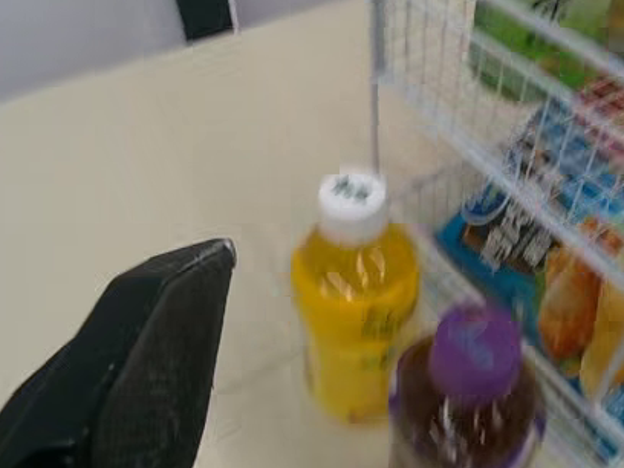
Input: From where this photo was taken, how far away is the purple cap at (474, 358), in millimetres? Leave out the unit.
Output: 193
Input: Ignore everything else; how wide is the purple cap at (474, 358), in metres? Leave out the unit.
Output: 0.030
